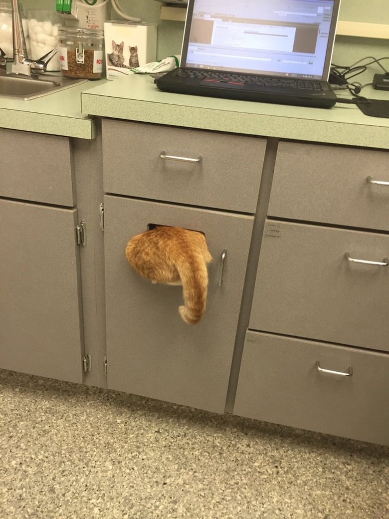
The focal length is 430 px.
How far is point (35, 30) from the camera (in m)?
1.39
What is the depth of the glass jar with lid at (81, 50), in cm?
133.1
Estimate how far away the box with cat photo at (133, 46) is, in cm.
130.0
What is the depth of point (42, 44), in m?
1.39
